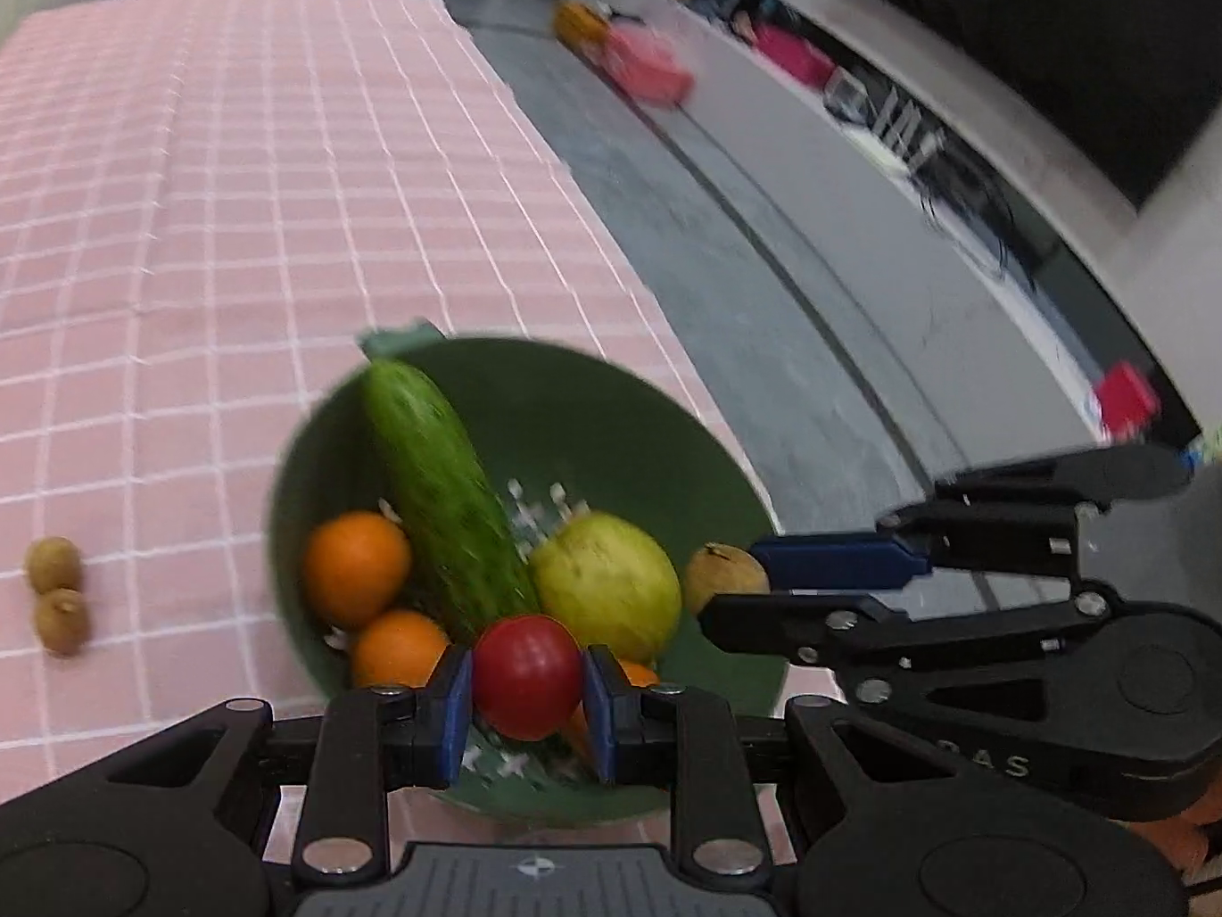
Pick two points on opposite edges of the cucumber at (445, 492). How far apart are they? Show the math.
Physical size ≈ 3.3 cm
Endpoints: (397, 512), (486, 477)
Size in pixels = √((486 - 397)² + (512 - 477)²) = 96 px
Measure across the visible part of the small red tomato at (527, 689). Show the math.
Physical size ≈ 2.8 cm
Endpoints: (527, 615), (527, 740)
Size in pixels = 740 - 615 = 125 px
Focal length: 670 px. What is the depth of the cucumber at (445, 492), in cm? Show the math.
Distance from the camera = focal length · physical size / size in pixels = 670 · 3.3 / 96 = 23.0 cm
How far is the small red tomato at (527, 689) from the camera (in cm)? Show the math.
Distance from the camera = focal length · physical size / size in pixels = 670 · 2.8 / 125 = 15.0 cm
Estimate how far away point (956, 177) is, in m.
1.272
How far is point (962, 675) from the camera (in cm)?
10.8
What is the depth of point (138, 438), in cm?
27.5
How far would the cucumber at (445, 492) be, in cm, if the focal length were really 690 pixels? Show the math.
Distance from the camera = focal length · physical size / size in pixels = 690 · 3.3 / 96 = 23.7 cm
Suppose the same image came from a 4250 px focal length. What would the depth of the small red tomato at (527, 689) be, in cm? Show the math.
Distance from the camera = focal length · physical size / size in pixels = 4250 · 2.8 / 125 = 95.2 cm
